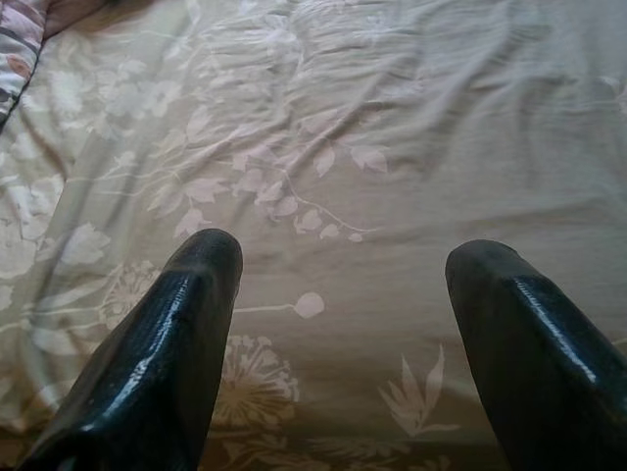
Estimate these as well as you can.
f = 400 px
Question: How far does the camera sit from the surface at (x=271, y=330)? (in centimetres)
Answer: Maybe 29.6 cm.

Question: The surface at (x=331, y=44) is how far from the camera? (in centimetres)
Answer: Roughly 47.2 cm.

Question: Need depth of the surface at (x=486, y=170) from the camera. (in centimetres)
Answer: I'd say 33.8 cm.

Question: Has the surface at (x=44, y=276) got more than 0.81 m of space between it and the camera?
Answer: No

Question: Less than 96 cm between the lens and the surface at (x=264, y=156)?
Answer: Yes

